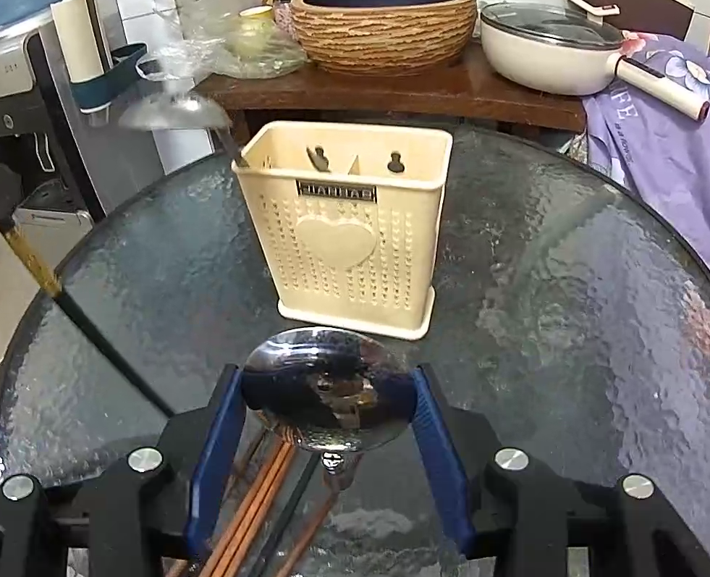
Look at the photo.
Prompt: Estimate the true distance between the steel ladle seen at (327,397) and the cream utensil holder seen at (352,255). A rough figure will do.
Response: about 213 mm

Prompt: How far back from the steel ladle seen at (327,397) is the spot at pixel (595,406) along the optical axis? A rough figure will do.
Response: about 201 mm

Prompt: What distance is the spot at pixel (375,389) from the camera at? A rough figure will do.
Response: about 114 mm

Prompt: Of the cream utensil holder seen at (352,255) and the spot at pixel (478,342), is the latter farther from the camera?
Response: yes

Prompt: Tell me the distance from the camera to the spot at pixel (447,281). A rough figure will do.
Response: about 421 mm

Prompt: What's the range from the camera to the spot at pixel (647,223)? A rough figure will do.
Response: about 460 mm

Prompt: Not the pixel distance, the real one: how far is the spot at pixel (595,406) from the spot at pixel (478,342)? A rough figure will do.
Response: about 118 mm

